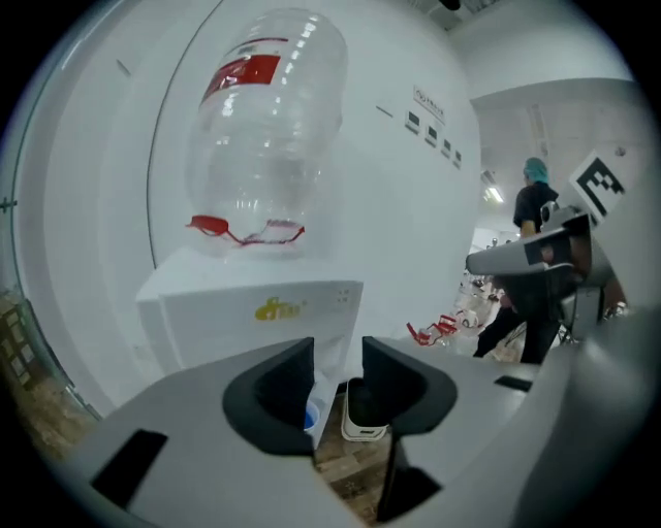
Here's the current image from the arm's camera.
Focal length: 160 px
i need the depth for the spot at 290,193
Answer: The distance from the camera to the spot at 290,193 is 0.414m.
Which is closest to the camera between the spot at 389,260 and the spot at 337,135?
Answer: Between the spot at 389,260 and the spot at 337,135, the one that comes first in depth is the spot at 337,135.
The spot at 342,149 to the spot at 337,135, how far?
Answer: In the real scene, the spot at 342,149 and the spot at 337,135 are separated by 0.050m, point to point.
